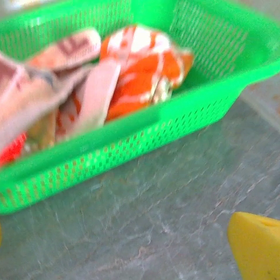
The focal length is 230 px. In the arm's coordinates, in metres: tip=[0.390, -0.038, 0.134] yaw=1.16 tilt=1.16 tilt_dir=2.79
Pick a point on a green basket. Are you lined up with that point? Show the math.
Green basket: pixel (116, 136)
Where the gripper would land, going straight down: (134, 276)
Gap right in the picture ≈ -0.002 m
Gap up in the picture ≈ 0.075 m
Picture right, in the arm's axes = (cos(yaw), sin(yaw)) = (cos(1.16), sin(1.16)) = (0.399, 0.917)
Picture up, in the arm's axes = (-sin(yaw), cos(yaw)) = (-0.917, 0.399)
Move = gap right × picture right + gap up × picture up = -0.002 × (0.399, 0.917) + 0.075 × (-0.917, 0.399) = (-0.070, 0.028) m
Target = tip + move = (0.390, -0.038) + (-0.070, 0.028) = (0.320, -0.010) m
Distance to move = √((-0.070)² + 0.028²) = 0.075 m
Lined up (within 0.02 m)? 0.075 ≥ 0.02, so no
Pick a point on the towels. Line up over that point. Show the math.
Towels: pixel (17, 99)
Where the gripper would land, going straight down: (134, 276)
Gap right in the picture ≈ -0.090 m
Gap up in the picture ≈ 0.123 m
Picture right, in the arm's axes = (cos(yaw), sin(yaw)) = (cos(1.16), sin(1.16)) = (0.399, 0.917)
Picture up, in the arm's axes = (-sin(yaw), cos(yaw)) = (-0.917, 0.399)
Move = gap right × picture right + gap up × picture up = -0.090 × (0.399, 0.917) + 0.123 × (-0.917, 0.399) = (-0.149, -0.033) m
Target = tip + move = (0.390, -0.038) + (-0.149, -0.033) = (0.241, -0.071) m
Distance to move = √((-0.149)² + (-0.033)²) = 0.153 m
Lined up already (within 0.02 m)? 0.153 ≥ 0.02, so no
